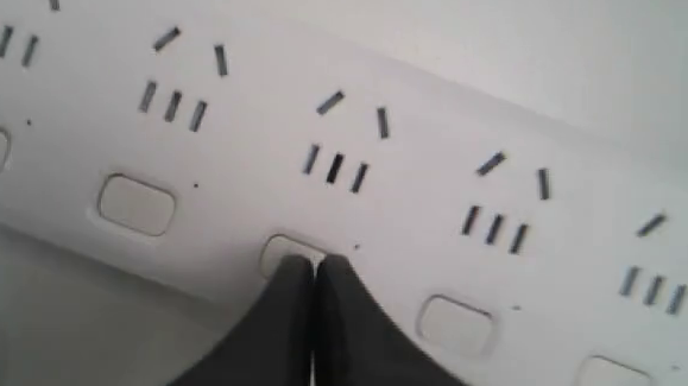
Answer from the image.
[request] Does the power strip lie left or right of the jaws?
[reply] left
[request] The power strip: how far in front of the fingers, along the direction the hand points in cm? Number only.
[reply] 3.3
